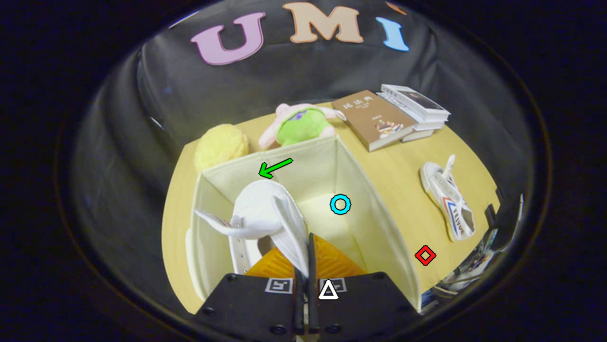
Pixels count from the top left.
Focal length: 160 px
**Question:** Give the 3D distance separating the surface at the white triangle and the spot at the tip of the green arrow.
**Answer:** It's about 8.0 inches.

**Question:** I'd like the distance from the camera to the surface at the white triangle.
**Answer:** Around 2.3 inches.

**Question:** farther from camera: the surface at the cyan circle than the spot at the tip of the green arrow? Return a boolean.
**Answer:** True

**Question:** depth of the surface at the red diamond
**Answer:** 8.7 inches or so.

